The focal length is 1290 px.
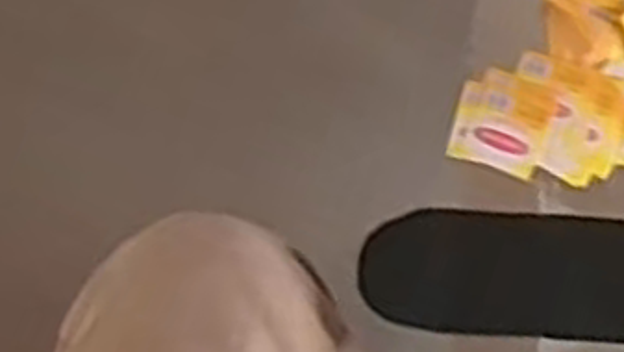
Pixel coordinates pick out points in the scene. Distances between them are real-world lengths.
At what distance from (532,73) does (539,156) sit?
0.045 metres

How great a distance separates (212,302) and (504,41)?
0.712 ft

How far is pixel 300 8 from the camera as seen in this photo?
4.538 feet

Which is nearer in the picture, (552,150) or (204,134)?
(552,150)

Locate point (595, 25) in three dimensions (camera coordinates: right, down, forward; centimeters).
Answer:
(14.6, -7.8, 65.7)

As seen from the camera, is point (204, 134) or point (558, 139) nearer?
point (558, 139)

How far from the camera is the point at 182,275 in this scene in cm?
62.4

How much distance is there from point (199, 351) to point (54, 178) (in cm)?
78.2

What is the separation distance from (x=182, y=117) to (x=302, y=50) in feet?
0.521

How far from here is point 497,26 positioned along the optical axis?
69.4cm

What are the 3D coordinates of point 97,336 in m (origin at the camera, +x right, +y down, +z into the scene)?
(-0.100, 0.075, 0.620)

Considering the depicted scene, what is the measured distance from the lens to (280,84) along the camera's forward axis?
1380mm

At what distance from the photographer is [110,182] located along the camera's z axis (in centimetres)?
134.7

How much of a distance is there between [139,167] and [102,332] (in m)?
0.768

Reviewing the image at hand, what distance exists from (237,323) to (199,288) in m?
0.025

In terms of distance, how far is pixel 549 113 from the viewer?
2.131 feet

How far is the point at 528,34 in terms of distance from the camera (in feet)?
2.283

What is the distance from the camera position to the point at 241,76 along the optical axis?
1.423 metres

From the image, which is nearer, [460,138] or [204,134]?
[460,138]

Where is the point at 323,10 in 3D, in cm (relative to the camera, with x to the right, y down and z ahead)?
(1.2, -17.4, 135.5)

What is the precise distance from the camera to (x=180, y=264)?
0.629 meters
